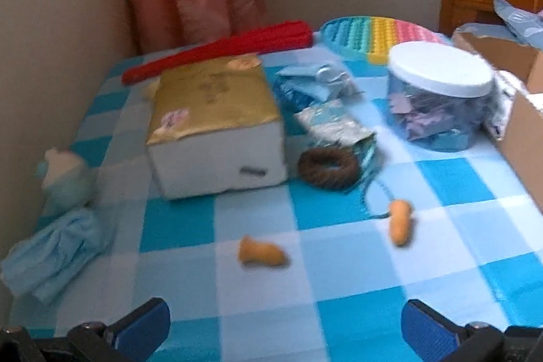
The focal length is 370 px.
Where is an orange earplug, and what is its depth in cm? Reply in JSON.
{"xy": [253, 250], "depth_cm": 22.4}
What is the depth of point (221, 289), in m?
0.219
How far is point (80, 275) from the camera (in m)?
0.228
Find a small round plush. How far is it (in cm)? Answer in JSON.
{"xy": [329, 168], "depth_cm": 29.0}
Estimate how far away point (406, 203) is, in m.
0.243
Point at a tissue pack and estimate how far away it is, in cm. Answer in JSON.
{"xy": [217, 128], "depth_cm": 23.9}
